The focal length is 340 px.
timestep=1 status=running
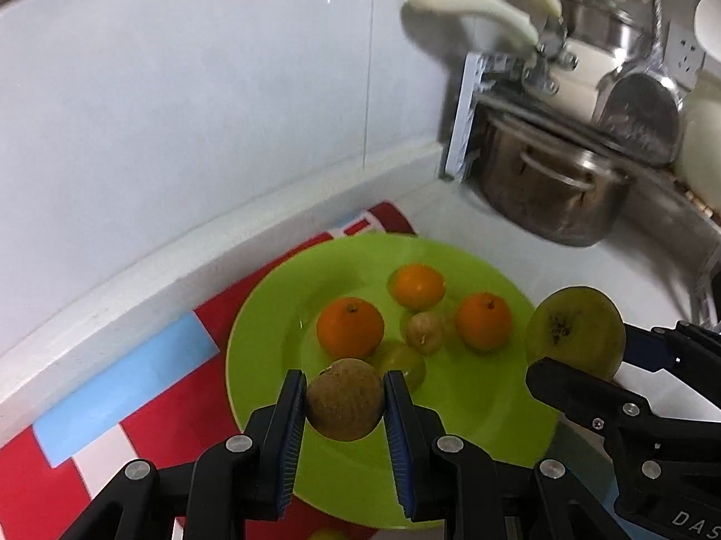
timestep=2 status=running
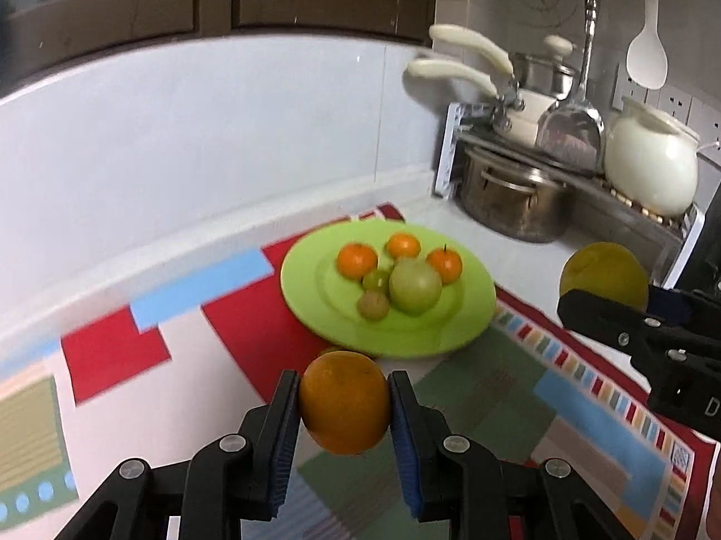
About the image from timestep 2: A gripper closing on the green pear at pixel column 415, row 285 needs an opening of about 5 centimeters.
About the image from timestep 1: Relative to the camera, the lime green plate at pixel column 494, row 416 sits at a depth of 19 centimeters.
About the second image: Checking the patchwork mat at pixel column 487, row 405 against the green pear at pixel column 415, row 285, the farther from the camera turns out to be the green pear.
